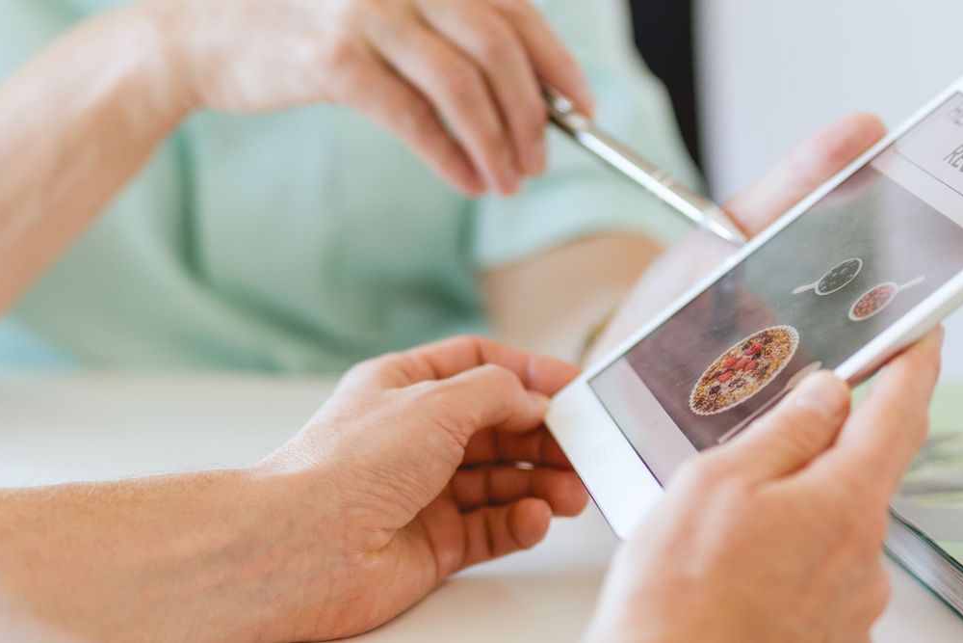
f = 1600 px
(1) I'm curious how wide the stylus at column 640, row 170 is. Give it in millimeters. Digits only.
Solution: 9
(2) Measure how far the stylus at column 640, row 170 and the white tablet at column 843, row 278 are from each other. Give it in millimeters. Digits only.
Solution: 112
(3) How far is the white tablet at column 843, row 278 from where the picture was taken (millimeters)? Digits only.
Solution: 470
